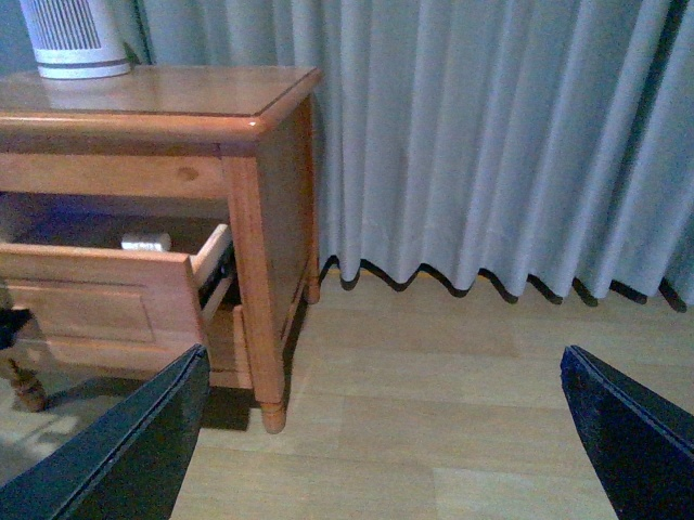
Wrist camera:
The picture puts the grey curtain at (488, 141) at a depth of 34 inches.
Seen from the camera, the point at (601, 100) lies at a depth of 31 inches.
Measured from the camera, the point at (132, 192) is 19 inches away.
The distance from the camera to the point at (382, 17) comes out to 30 inches.
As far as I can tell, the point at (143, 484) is 3 inches from the camera.
